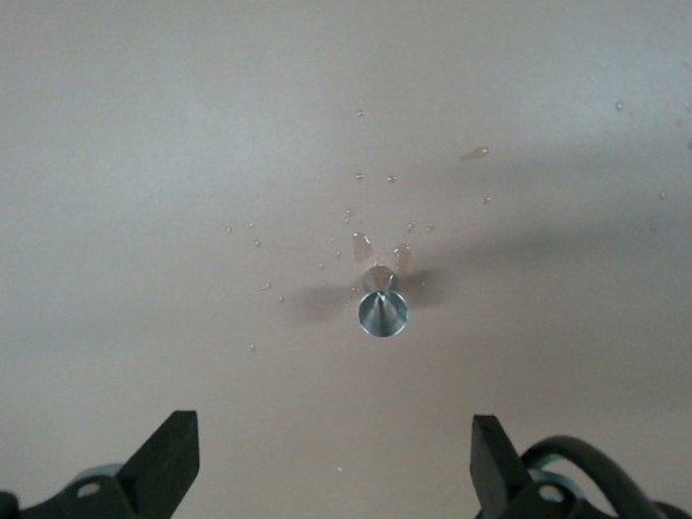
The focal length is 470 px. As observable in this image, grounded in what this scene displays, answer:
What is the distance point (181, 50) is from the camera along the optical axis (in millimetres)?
506

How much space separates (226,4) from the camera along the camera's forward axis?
1.621ft

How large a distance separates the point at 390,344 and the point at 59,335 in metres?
0.410

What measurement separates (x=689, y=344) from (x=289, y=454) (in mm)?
524

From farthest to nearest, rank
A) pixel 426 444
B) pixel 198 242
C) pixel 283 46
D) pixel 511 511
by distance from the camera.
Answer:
1. pixel 426 444
2. pixel 198 242
3. pixel 283 46
4. pixel 511 511

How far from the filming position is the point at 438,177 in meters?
0.524

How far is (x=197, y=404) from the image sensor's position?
59.9 cm

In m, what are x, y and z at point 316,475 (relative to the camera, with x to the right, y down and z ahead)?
(-0.039, 0.287, 0.614)

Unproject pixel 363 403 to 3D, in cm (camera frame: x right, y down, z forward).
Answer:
(2.3, 18.3, 58.8)

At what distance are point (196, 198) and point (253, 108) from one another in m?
0.122

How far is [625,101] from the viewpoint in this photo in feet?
1.631

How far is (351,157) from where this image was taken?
0.523 m

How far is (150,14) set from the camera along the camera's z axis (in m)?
0.500

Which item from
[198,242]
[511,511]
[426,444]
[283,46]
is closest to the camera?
[511,511]

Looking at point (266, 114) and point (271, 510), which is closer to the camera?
point (266, 114)

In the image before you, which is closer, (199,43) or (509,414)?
(199,43)

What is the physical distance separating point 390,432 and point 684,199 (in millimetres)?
450

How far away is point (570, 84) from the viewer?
1.627 ft

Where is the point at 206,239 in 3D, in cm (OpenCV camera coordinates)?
(-16.2, -2.4, 55.1)

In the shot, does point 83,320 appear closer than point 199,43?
No

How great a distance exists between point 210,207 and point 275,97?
145mm

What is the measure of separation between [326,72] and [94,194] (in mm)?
301

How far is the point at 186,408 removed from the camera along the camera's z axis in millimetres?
601
